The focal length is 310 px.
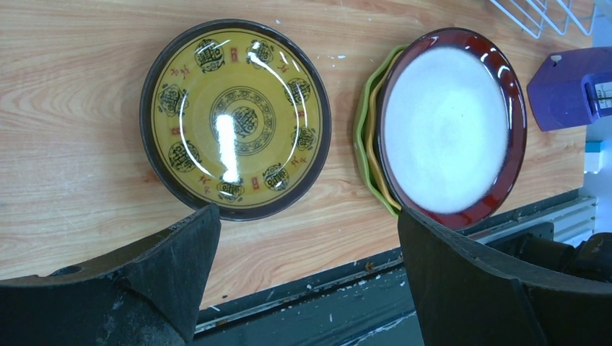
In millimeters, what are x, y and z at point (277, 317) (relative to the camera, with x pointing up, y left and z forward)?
(-134, 32, 294)

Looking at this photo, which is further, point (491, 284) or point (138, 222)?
point (138, 222)

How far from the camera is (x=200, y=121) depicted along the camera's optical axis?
0.760 ft

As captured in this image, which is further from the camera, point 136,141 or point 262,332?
point 262,332

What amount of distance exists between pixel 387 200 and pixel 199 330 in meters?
0.202

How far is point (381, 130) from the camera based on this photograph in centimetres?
28.2

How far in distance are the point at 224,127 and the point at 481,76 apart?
0.906 ft

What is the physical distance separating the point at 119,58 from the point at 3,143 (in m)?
0.085

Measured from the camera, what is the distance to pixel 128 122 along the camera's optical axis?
21.8 centimetres

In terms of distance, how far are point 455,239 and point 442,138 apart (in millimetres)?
247

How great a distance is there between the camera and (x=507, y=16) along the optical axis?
0.435 meters

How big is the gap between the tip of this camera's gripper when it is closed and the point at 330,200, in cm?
16.4

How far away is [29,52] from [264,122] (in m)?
0.154

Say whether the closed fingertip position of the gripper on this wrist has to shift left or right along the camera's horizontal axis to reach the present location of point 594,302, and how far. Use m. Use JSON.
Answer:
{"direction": "right", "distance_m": 0.045}

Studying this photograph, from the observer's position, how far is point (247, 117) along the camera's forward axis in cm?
25.0

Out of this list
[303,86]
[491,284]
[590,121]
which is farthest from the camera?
[590,121]

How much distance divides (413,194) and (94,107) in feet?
0.906

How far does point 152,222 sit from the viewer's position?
232 millimetres

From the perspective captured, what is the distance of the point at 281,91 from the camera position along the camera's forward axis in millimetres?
263

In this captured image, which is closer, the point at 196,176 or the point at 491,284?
the point at 491,284

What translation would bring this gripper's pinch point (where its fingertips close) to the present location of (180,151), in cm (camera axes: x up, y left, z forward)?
(3.5, 9.3, 7.5)

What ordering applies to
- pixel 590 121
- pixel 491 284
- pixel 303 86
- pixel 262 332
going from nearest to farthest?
pixel 491 284
pixel 303 86
pixel 262 332
pixel 590 121

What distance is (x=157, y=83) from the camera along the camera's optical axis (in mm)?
206

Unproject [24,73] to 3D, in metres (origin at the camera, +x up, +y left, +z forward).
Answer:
(0.062, 0.176, 0.188)

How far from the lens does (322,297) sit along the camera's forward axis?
1.047ft

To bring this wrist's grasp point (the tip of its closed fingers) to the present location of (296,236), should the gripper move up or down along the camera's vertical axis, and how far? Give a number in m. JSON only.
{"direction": "down", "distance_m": 0.040}

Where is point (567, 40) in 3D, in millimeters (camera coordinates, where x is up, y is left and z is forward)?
(232, -438, 528)
